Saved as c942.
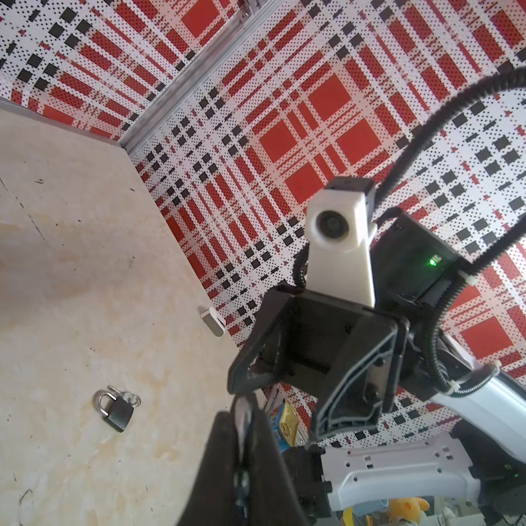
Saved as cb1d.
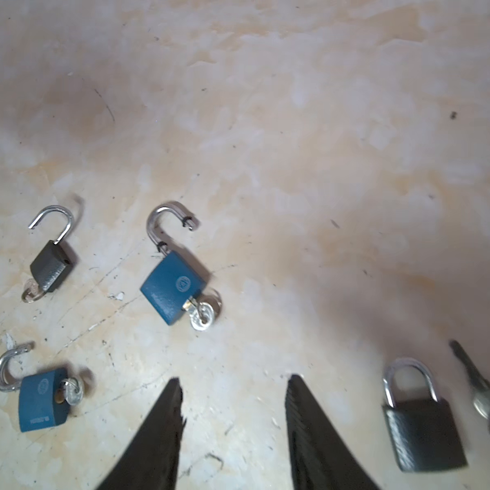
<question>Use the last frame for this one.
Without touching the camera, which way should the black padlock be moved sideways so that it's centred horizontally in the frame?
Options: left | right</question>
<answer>left</answer>
